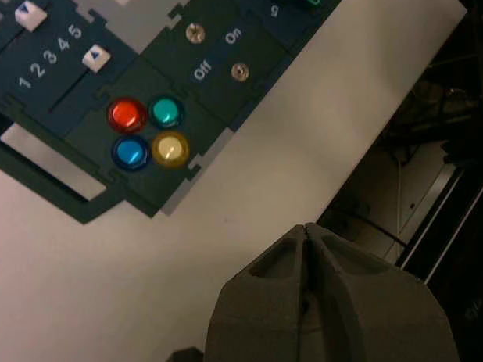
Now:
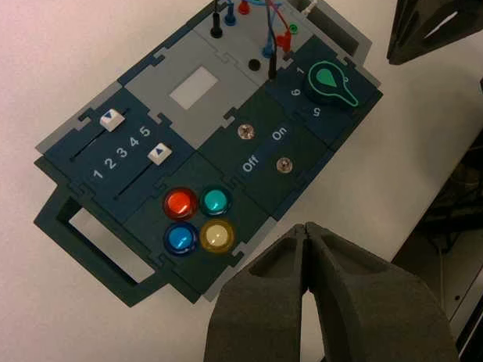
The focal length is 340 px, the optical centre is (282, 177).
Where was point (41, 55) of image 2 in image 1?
out of view
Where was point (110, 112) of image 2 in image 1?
[26, 5]
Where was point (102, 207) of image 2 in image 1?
[36, 121]
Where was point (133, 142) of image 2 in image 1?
[62, 45]
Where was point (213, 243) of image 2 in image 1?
[167, 157]
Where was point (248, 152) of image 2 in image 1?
[198, 56]
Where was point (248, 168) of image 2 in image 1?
[200, 75]
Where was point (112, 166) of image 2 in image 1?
[40, 74]
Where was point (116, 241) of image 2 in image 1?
[63, 160]
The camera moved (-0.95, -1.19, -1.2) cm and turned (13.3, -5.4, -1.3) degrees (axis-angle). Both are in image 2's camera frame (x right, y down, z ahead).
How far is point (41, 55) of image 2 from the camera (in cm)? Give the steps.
In image 1: out of view, so can't triangulate
Depth by eye ≈ 41.7 cm
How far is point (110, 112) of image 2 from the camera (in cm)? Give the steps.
In image 1: (26, 5)
Lens distortion: small
Without the rotation = (26, 5) rotated by (-13.3, 5.4, 1.3) degrees = (93, 98)
Shift in x = 93 - 110 = -17 px
Pixels from centre = 93 - 282 = -189 px
Depth = (focal length * move right - pixels from centre * move ahead) / shift = (340 * (-0.95) - (-189) * (-1.2)) / (-17) = (-323 - 226.8) / (-17) = -549.8 / (-17) = 32.3 cm
